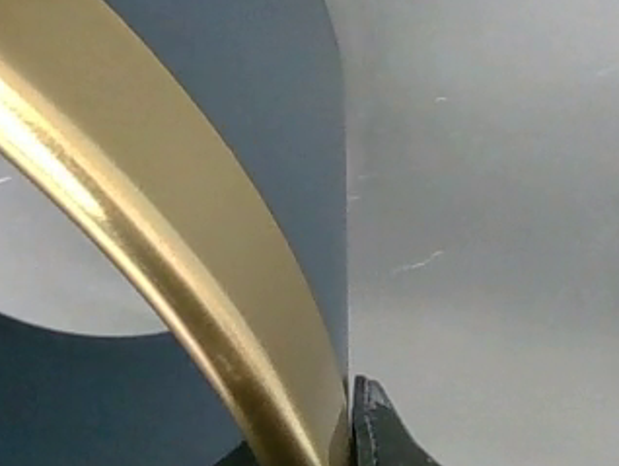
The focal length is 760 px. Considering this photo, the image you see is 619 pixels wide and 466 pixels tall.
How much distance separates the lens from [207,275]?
7.8cm

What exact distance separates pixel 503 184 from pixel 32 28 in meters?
0.290

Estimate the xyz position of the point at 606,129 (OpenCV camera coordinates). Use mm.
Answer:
(122, -42, 313)

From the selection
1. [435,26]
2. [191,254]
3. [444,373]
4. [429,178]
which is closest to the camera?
[191,254]

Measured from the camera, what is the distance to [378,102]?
13.81 inches

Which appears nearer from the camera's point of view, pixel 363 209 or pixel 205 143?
pixel 205 143

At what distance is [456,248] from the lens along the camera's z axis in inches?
14.41

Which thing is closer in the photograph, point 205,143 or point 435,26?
point 205,143

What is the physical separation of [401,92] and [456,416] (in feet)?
0.596

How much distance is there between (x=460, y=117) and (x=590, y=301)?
105mm

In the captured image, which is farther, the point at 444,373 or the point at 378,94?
the point at 444,373

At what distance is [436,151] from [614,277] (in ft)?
0.322

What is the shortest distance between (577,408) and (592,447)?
0.026 metres

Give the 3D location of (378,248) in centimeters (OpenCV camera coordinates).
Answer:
(3.5, 0.8, 38.6)

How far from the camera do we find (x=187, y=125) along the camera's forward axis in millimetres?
89

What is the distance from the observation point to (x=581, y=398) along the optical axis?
0.374 m

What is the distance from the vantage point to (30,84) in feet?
0.235

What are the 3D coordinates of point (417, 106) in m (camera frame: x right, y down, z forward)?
(0.048, -0.056, 0.343)

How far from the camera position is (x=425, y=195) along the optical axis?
1.184ft

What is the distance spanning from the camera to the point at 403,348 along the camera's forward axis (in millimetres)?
407

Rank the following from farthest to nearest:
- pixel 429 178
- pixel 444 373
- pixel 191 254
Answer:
pixel 444 373, pixel 429 178, pixel 191 254

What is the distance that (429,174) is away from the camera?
35.5cm

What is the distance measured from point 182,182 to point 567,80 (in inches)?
10.38
